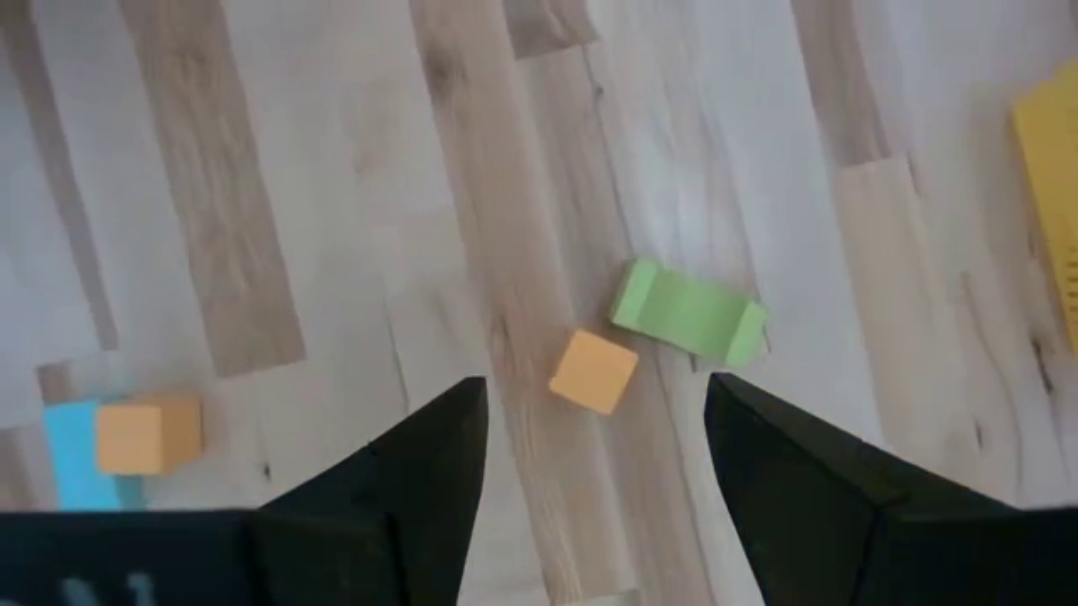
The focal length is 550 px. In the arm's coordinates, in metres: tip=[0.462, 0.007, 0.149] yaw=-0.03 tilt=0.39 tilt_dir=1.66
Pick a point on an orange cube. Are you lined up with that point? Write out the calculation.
Orange cube: at (593, 371)
Where the gripper would land: (587, 356)
Offset right in the picture ≈ 0.003 m
Offset up in the picture ≈ -0.006 m
Picture right, in the arm's axes = (cos(yaw), sin(yaw)) = (cos(-0.03), sin(-0.03)) = (1.000, -0.030)
Picture up, in the arm's axes = (-sin(yaw), cos(yaw)) = (0.030, 1.000)
Move = offset right × picture right + offset up × picture up = 0.003 × (1.000, -0.030) + (-0.006) × (0.030, 1.000) = (0.003, -0.006) m
New position = tip + move = (0.462, 0.007) + (0.003, -0.006) = (0.465, 0.001) m
Distance to move = √(0.003² + (-0.006)²) = 0.007 m
Lined up (within 0.02 m)? 0.007 < 0.02, so yes
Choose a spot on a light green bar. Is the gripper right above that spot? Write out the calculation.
Light green bar: at (686, 315)
Where the gripper would land: (587, 356)
Offset right in the picture ≈ 0.045 m
Offset up in the picture ≈ 0.018 m
Picture right, in the arm's axes = (cos(yaw), sin(yaw)) = (cos(-0.03), sin(-0.03)) = (1.000, -0.030)
Picture up, in the arm's axes = (-sin(yaw), cos(yaw)) = (0.030, 1.000)
Move = offset right × picture right + offset up × picture up = 0.045 × (1.000, -0.030) + 0.018 × (0.030, 1.000) = (0.046, 0.017) m
New position = tip + move = (0.462, 0.007) + (0.046, 0.017) = (0.508, 0.024) m
Distance to move = √(0.046² + 0.017²) = 0.049 m
Lined up (within 0.02 m)? 0.049 ≥ 0.02, so no
